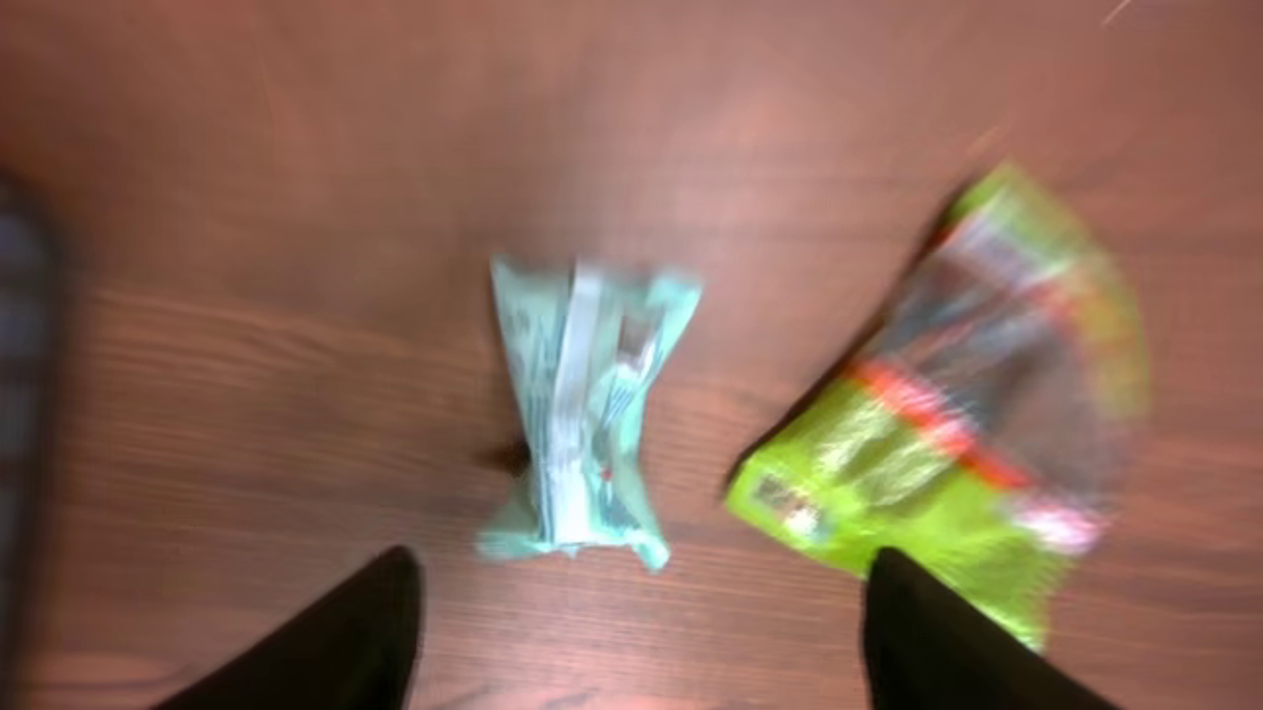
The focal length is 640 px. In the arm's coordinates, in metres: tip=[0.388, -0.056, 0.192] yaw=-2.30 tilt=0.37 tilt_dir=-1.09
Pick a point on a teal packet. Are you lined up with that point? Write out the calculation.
Teal packet: at (583, 403)
Where the gripper would land: (577, 396)
Gap right in the picture ≈ 0.002 m
Gap up in the picture ≈ -0.002 m
Picture right, in the arm's axes = (cos(yaw), sin(yaw)) = (cos(-2.30), sin(-2.30)) = (-0.666, -0.746)
Picture up, in the arm's axes = (-sin(yaw), cos(yaw)) = (0.746, -0.666)
Move = gap right × picture right + gap up × picture up = 0.002 × (-0.666, -0.746) + (-0.002) × (0.746, -0.666) = (-0.003, 0.000) m
New position = tip + move = (0.388, -0.056) + (-0.003, 0.000) = (0.385, -0.056) m
Distance to move = √((-0.003)² + 0.000²) = 0.003 m
Lined up (within 0.02 m)? 0.003 < 0.02, so yes
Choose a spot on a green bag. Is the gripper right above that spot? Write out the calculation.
Green bag: at (948, 413)
Where the gripper would land: (577, 396)
Gap right in the picture ≈ 0.159 m
Gap up in the picture ≈ -0.010 m
Picture right, in the arm's axes = (cos(yaw), sin(yaw)) = (cos(-2.30), sin(-2.30)) = (-0.666, -0.746)
Picture up, in the arm's axes = (-sin(yaw), cos(yaw)) = (0.746, -0.666)
Move = gap right × picture right + gap up × picture up = 0.159 × (-0.666, -0.746) + (-0.010) × (0.746, -0.666) = (-0.113, -0.112) m
New position = tip + move = (0.388, -0.056) + (-0.113, -0.112) = (0.275, -0.168) m
Distance to move = √((-0.113)² + (-0.112)²) = 0.159 m
Lined up (within 0.02 m)? 0.159 ≥ 0.02, so no
